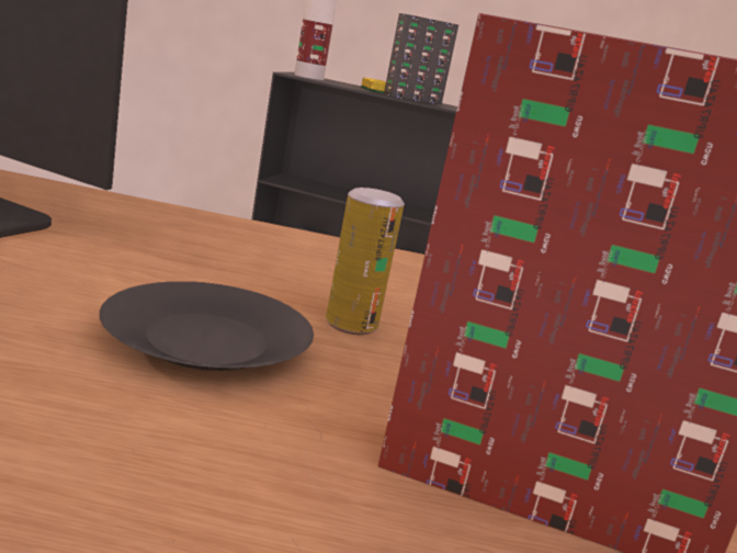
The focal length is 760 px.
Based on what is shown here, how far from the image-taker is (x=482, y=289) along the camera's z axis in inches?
18.18

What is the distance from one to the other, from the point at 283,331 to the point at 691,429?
0.35m

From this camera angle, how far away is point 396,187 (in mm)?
2288

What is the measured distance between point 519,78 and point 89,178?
45.4 centimetres

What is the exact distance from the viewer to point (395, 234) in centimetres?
70.6

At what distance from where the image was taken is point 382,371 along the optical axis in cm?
66.1

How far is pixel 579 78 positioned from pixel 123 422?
1.179 ft

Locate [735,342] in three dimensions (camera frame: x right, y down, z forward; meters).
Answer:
(0.204, 0.037, 0.426)

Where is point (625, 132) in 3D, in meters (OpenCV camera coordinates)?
(0.140, -0.079, 0.416)

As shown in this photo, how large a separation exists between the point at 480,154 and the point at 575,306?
0.10 m

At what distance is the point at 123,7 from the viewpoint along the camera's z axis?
25.99 inches

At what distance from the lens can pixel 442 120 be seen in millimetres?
2200

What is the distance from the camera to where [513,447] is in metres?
0.48

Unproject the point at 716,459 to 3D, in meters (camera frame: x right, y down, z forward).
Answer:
(0.202, 0.106, 0.445)

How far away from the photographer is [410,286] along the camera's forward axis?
35.41 inches

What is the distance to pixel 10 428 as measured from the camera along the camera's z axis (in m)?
0.47
